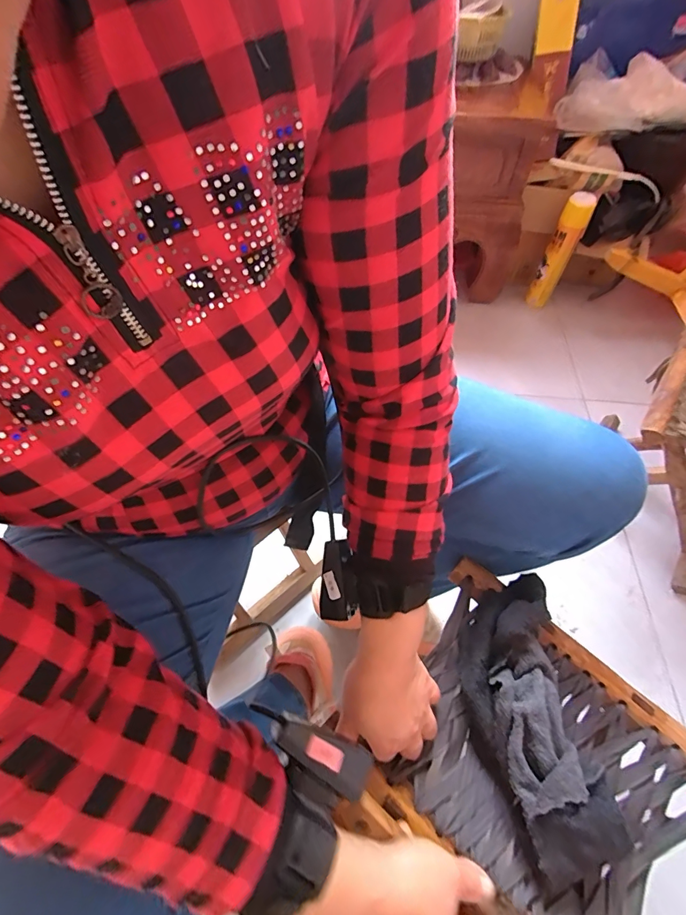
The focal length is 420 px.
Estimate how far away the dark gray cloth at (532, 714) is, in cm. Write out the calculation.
Opposite edges: (488, 592), (585, 879)
True size: about 27.4 cm
Size in the image = sqrt((585 - 488)^2 + (879 - 592)^2) = 303 px
Distance = focal length * true size / size in the image = 420 * 27.4 / 303 = 38.0 cm
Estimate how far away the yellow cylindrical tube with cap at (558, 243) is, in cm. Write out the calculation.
Opposite edges: (586, 192), (535, 308)
True size: about 33.8 cm
Size in the image = sqrt((586 - 535)^2 + (308 - 192)^2) = 127 px
Distance = focal length * true size / size in the image = 420 * 33.8 / 127 = 111.8 cm
